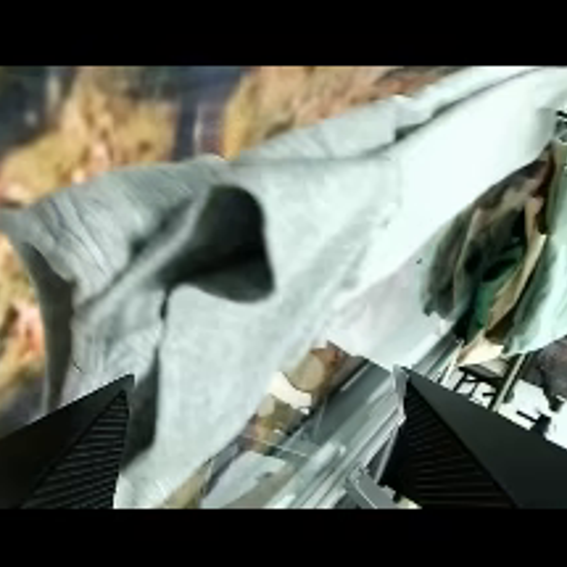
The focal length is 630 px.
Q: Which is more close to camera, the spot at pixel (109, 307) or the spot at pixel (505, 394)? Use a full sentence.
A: When the spot at pixel (109, 307) and the spot at pixel (505, 394) are compared by distance to the camera, the closer is the spot at pixel (109, 307).
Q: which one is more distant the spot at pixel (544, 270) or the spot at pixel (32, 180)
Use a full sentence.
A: Between the spot at pixel (32, 180) and the spot at pixel (544, 270), the one that lies farther from the camera is the spot at pixel (544, 270).
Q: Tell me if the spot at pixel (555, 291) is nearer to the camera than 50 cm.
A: no
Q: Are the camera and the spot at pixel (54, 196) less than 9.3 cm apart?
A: no
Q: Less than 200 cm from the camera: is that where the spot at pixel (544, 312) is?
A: yes
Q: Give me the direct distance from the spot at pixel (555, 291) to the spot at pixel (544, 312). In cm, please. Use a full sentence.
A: The spot at pixel (544, 312) lies at a distance from the spot at pixel (555, 291) of about 4.0 cm.
